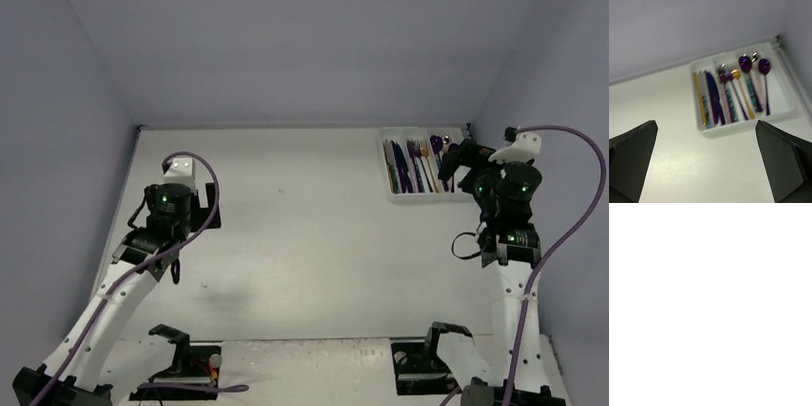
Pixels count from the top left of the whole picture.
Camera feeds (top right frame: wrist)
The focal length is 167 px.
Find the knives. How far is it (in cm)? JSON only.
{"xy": [713, 99], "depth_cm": 52.6}
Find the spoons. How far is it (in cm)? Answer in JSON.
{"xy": [764, 67], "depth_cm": 52.3}
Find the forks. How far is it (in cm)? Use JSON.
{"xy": [742, 95], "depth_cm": 51.1}
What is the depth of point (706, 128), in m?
0.483
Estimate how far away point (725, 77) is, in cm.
55.4
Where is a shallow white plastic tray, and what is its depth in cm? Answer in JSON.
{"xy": [779, 95], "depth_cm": 48.6}
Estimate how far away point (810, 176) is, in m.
0.070
